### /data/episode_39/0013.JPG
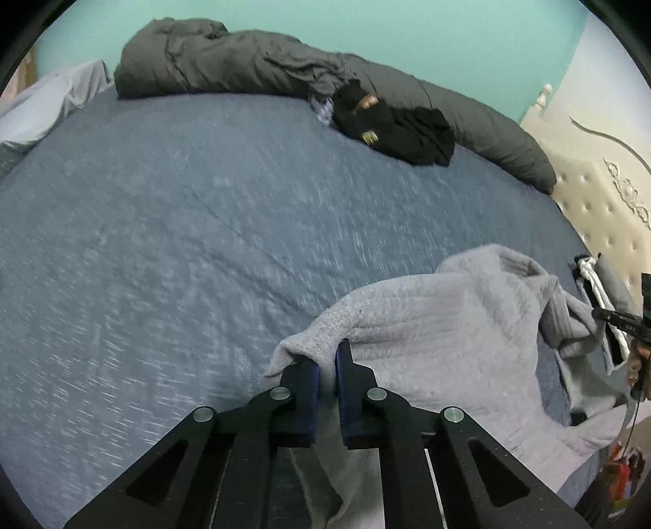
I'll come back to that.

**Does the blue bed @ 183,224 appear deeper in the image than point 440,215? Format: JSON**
{"result": false}

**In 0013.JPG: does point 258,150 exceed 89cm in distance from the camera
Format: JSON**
{"result": false}

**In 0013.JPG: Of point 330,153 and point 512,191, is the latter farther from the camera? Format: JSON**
{"result": true}

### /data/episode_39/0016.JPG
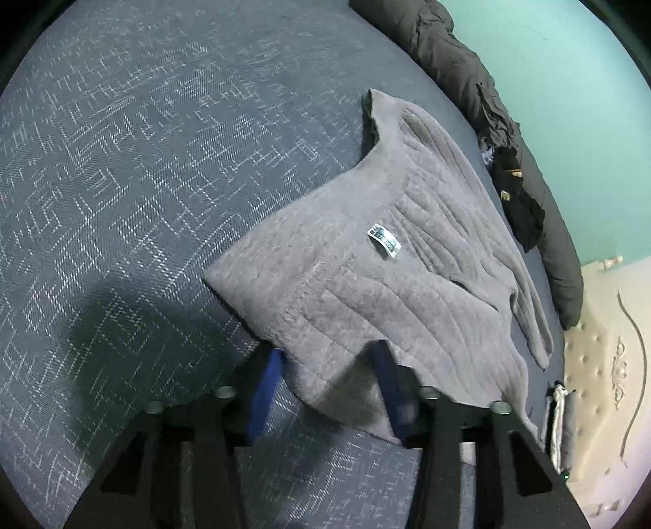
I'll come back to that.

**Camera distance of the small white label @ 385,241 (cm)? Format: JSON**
{"result_cm": 15.8}

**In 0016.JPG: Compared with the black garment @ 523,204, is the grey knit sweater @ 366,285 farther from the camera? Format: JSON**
{"result": false}

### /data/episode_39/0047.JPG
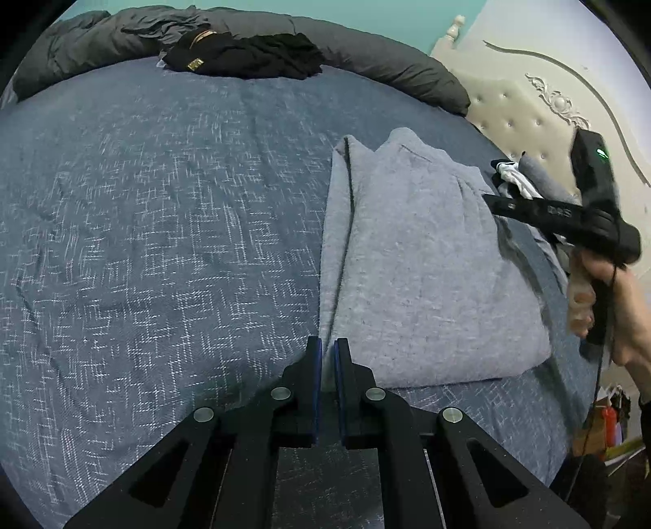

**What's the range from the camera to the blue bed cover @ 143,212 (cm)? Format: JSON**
{"result_cm": 14.9}

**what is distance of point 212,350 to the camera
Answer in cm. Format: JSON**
{"result_cm": 13.2}

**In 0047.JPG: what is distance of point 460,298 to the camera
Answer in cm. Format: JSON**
{"result_cm": 15.7}

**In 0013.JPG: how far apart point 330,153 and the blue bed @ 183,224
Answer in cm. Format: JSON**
{"result_cm": 28.4}

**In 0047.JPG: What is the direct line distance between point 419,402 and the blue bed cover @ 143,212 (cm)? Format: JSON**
{"result_cm": 24.9}

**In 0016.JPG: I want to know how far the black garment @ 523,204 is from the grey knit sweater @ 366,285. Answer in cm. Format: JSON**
{"result_cm": 74.4}

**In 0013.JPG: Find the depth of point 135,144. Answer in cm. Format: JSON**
{"result_cm": 30.0}

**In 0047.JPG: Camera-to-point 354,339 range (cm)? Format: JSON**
{"result_cm": 13.5}

